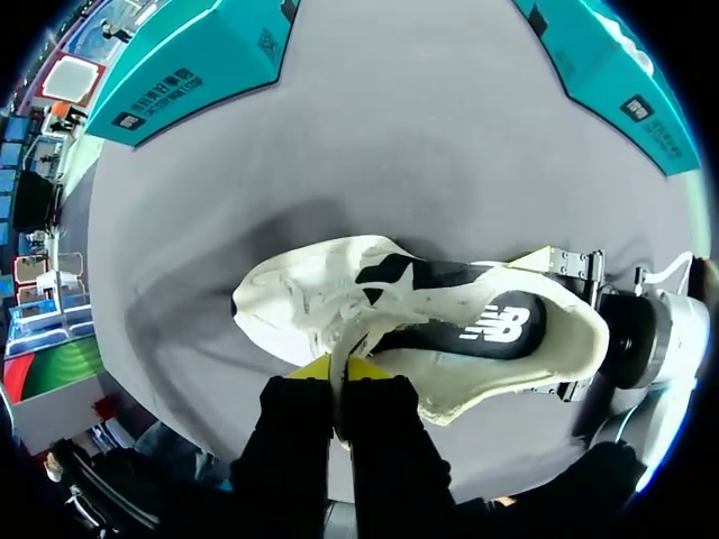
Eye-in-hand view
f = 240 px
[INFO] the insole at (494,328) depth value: 15.5 centimetres
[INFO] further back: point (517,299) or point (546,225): Point (546,225)
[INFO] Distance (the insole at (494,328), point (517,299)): 2.9 centimetres
